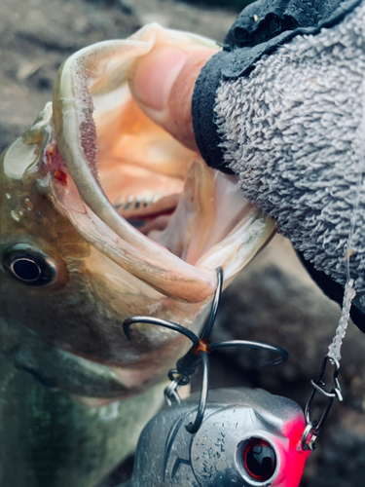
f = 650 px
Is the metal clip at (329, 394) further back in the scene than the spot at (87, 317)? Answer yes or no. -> No.
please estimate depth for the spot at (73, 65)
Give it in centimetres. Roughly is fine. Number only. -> 14
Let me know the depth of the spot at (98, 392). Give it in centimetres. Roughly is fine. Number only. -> 18
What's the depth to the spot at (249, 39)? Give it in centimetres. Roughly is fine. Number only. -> 15
